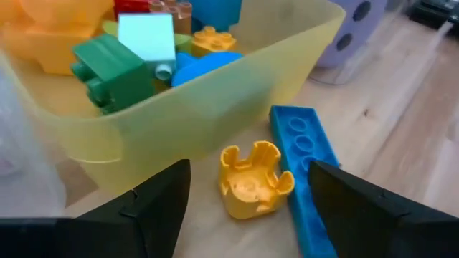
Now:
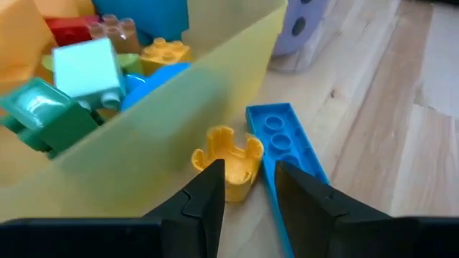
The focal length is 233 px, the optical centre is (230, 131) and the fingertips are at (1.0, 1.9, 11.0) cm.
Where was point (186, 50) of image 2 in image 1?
[233, 42]
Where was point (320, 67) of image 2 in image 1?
[356, 86]
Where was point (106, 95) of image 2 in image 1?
[161, 66]
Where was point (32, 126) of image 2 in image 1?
[103, 76]
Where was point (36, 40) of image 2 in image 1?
[100, 5]
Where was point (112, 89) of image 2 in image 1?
[168, 62]
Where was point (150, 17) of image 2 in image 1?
[206, 5]
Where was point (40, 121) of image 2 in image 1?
[110, 73]
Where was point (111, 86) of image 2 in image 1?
[168, 59]
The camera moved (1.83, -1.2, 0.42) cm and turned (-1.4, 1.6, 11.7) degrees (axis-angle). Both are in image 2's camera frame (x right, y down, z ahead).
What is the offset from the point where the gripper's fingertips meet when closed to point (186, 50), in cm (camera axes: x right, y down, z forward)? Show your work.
In image 1: (233, 42)
Lens distortion: small
With the camera's turn undone = (233, 42) rotated by (1.4, -1.6, -11.7) degrees = (208, 37)
Shift in x = 208 - 186 = 22 px
Pixels from centre = 208 - 230 = -22 px
Depth = (focal length * move right - pixels from centre * move ahead) / shift = (233 * 1.83 - (-22) * 0.42) / 22 = (426.39 - (-9.24)) / 22 = 435.63 / 22 = 19.8 cm
Right of the camera = (x - centre x) * depth / focal length = (186 - 230) * 19.8 / 233 = -3.7 cm
Down from the camera = (y - centre y) * depth / focal length = (50 - 131) * 19.8 / 233 = -6.9 cm
From the fingertips = (right, down, depth) - fingertips = (-3.7, -6.9, 19.8) - (1.0, 1.9, 11.0) = (-4.7, -8.8, 8.8) cm
Is that point where the fingertips would close? no
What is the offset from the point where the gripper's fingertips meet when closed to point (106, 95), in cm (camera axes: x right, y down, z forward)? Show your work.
In image 1: (161, 66)
Lens distortion: small
With the camera's turn undone = (161, 66) rotated by (1.4, -1.6, -11.7) degrees = (141, 76)
Shift in x = 141 - 106 = 35 px
Pixels from centre = 141 - 230 = -89 px
Depth = (focal length * move right - pixels from centre * move ahead) / shift = (233 * 1.83 - (-89) * 0.42) / 35 = (426.39 - (-37.38)) / 35 = 463.77 / 35 = 13.3 cm
Right of the camera = (x - centre x) * depth / focal length = (106 - 230) * 13.3 / 233 = -7.1 cm
Down from the camera = (y - centre y) * depth / focal length = (95 - 131) * 13.3 / 233 = -2.1 cm
From the fingertips = (right, down, depth) - fingertips = (-7.1, -2.1, 13.3) - (1.0, 1.9, 11.0) = (-8.1, -4.0, 2.3) cm
Is that point where the fingertips would close? no
